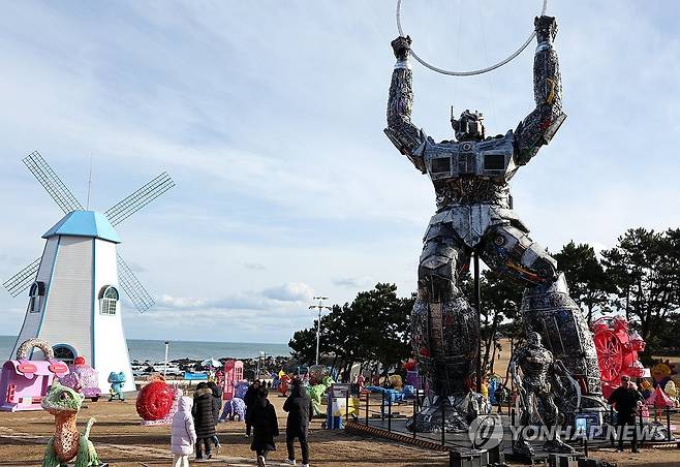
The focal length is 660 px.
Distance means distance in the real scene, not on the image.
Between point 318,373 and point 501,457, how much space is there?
1274cm

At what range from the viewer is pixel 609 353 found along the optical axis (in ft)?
58.6

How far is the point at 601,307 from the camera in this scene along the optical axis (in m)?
33.7

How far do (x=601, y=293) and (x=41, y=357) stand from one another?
84.4 feet

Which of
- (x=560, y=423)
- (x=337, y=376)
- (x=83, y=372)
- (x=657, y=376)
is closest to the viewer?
(x=560, y=423)

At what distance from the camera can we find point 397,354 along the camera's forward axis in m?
36.3

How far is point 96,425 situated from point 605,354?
13033mm

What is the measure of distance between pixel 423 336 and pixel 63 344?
20400 mm

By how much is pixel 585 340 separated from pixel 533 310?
92 centimetres

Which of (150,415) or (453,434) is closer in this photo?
(453,434)

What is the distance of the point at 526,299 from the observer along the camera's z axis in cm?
1095

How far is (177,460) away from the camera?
8211 mm

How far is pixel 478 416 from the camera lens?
10.4 metres

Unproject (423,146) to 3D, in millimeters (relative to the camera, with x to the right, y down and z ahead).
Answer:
(1465, -1538, 11648)

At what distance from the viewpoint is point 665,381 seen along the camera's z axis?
89.2ft

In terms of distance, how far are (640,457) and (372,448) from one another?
4141 millimetres

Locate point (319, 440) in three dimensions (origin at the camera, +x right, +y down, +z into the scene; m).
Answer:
(-0.37, 3.82, 12.18)

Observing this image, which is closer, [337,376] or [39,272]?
[39,272]

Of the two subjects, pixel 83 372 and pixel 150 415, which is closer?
pixel 150 415

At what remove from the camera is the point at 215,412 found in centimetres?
1280

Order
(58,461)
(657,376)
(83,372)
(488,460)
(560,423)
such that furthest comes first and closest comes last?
1. (657,376)
2. (83,372)
3. (560,423)
4. (488,460)
5. (58,461)

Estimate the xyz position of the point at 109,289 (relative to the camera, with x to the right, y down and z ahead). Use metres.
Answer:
(-9.90, 2.41, 28.34)

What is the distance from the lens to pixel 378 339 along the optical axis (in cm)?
3681
